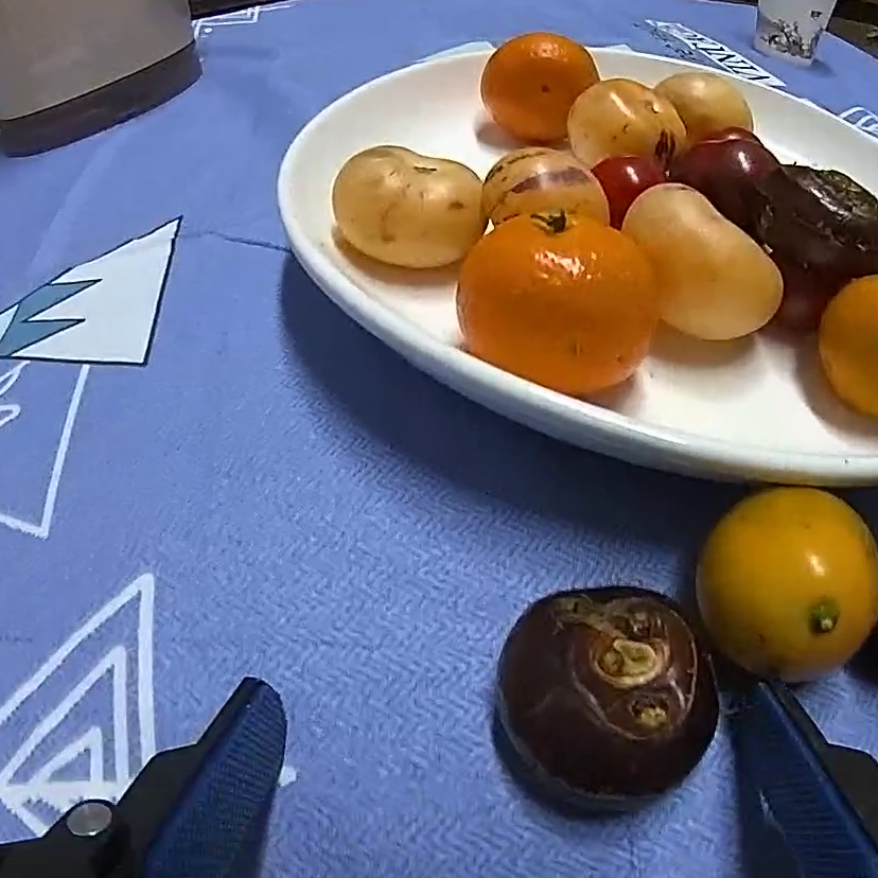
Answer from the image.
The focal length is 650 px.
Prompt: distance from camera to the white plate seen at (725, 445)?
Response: approximately 113 mm

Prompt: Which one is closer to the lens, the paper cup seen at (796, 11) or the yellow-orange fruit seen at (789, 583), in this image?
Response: the yellow-orange fruit

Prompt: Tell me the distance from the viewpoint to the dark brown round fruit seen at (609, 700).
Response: approximately 100 mm

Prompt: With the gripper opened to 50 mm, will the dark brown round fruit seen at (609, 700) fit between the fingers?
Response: yes

